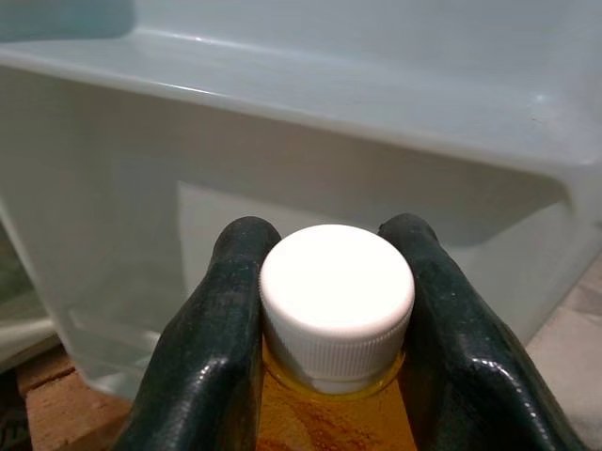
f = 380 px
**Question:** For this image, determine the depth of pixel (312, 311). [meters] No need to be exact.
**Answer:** 0.06 meters.

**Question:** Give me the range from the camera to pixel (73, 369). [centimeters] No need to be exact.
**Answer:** 49 centimeters.

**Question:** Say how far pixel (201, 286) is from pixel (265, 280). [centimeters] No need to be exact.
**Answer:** 1 centimeter.

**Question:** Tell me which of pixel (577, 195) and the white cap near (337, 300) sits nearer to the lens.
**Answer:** The white cap near (337, 300).

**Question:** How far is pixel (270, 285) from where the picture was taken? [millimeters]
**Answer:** 67 millimeters.

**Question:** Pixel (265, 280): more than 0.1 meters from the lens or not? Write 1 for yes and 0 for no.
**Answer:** 0

